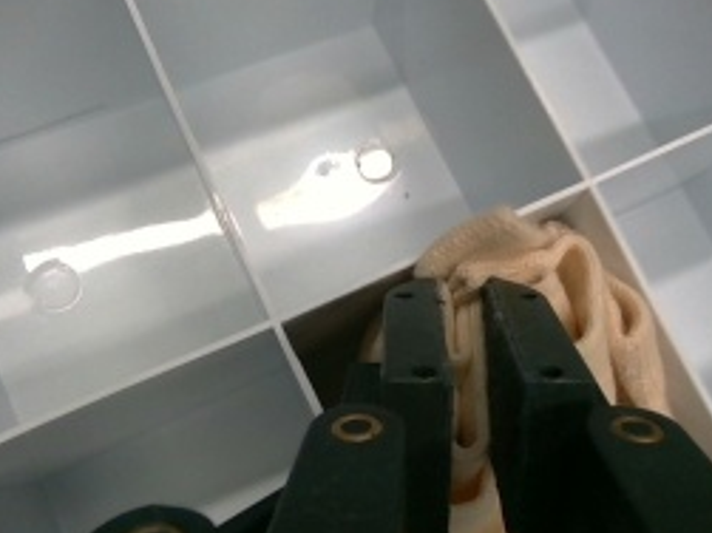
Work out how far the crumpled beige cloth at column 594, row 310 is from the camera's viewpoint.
Around 9.0 cm

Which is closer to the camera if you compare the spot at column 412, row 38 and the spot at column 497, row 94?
The spot at column 497, row 94

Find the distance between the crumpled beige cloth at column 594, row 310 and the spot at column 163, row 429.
Around 10.2 cm

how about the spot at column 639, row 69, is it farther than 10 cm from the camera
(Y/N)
Y

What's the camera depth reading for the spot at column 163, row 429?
Around 14.4 cm

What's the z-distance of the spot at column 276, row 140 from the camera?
Around 16.7 cm

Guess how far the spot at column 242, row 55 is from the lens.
Around 16.6 cm

